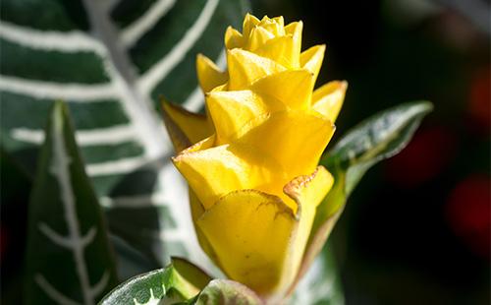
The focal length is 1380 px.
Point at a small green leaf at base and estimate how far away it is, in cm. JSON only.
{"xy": [359, 160], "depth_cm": 47.8}
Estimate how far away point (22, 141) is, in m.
0.52
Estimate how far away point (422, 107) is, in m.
0.51
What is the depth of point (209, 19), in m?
0.51
